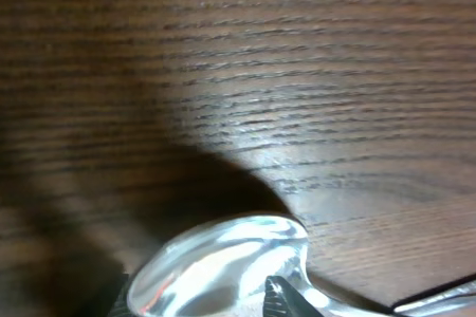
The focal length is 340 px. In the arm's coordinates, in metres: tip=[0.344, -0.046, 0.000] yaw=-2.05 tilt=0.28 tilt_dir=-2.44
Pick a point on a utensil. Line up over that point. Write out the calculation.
Utensil: pixel (204, 274)
Where the gripper would land: (188, 276)
Gap right in the picture ≈ 0.005 m
Gap up in the picture ≈ -0.001 m
Picture right, in the arm's axes = (cos(yaw), sin(yaw)) = (cos(-2.05), sin(-2.05)) = (-0.461, -0.887)
Picture up, in the arm's axes = (-sin(yaw), cos(yaw)) = (0.887, -0.461)
Move = gap right × picture right + gap up × picture up = 0.005 × (-0.461, -0.887) + (-0.001) × (0.887, -0.461) = (-0.003, -0.004) m
Goal = tip + move = (0.344, -0.046) + (-0.003, -0.004) = (0.341, -0.050) m
Length of the move = √((-0.003)² + (-0.004)²) = 0.005 m
Lined up before the move (within 0.02 m)? 0.005 < 0.02, so yes
